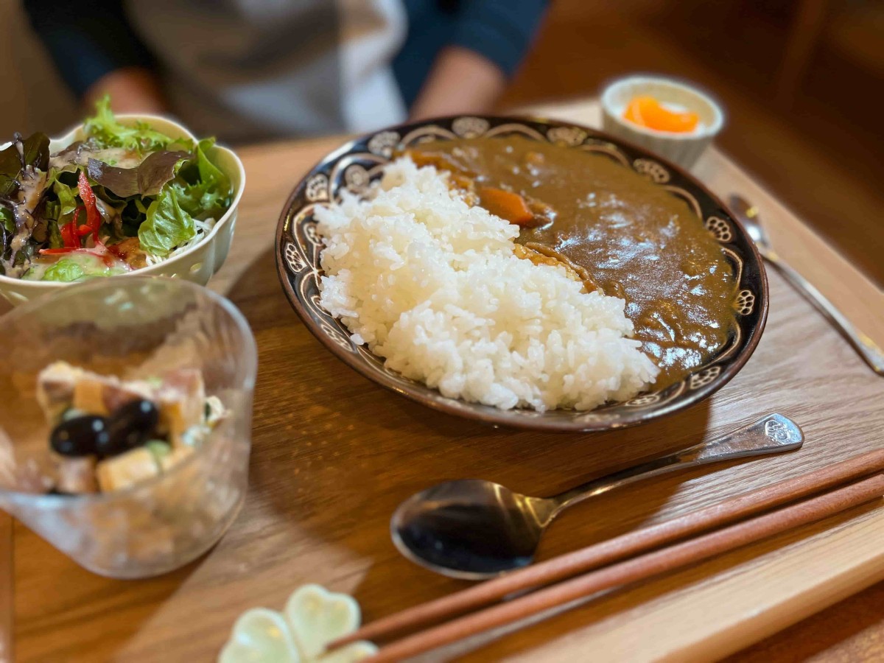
The white ceramic bowl near <654, 137> is how far from the spot at pixel <644, 162>?

About 38 millimetres, straight-line.

The silver spoon near <521, 520> is how far from the white steamed rice near <469, 300>?

About 103 millimetres, straight-line.

The spot at pixel <454, 95> is how far from the spot at pixel <811, 524>?

About 412 millimetres, straight-line.

Depth to the white steamed rice near <469, 300>, please.

Its depth is about 384 millimetres.

